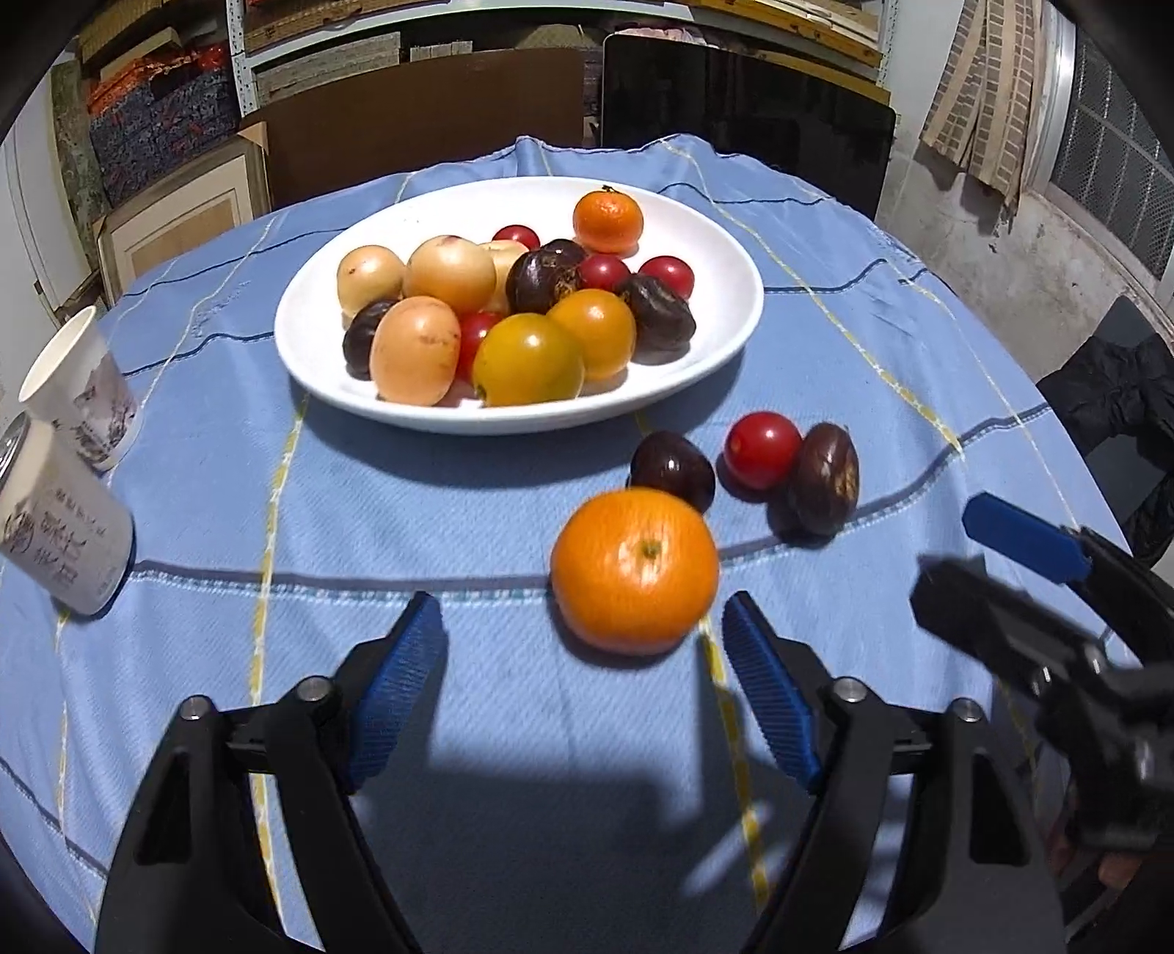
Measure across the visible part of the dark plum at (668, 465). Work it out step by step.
Actual size ≈ 3.0 cm
Edge pixels: (634, 452), (715, 483)
Apparent size = √((715 - 634)² + (483 - 452)²) = 87 px
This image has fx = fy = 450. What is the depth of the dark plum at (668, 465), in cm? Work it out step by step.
Depth = focal length · actual size / apparent size = 450 · 3.0 / 87 = 15.5 cm
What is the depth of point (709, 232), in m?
0.240
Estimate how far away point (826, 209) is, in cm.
35.7
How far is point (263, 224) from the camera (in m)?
0.348
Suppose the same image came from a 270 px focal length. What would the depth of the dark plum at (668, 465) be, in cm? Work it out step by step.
Depth = focal length · actual size / apparent size = 270 · 3.0 / 87 = 9.3 cm
